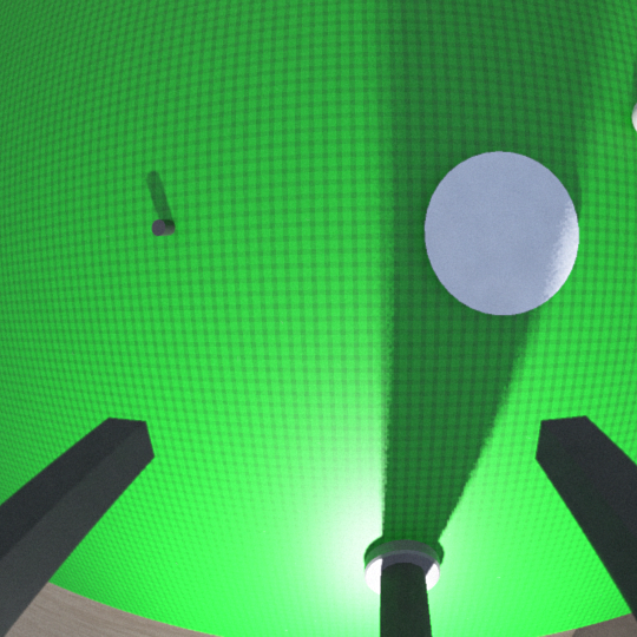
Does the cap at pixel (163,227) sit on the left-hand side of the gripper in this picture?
Yes
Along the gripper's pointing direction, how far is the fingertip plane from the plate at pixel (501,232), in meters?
0.256 meters
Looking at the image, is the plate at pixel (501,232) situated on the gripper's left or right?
Right
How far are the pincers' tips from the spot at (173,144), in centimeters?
34.9 centimeters
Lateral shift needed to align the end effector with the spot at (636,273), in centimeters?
27.3 centimeters right
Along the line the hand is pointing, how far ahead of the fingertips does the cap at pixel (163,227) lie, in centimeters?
24.4 centimeters
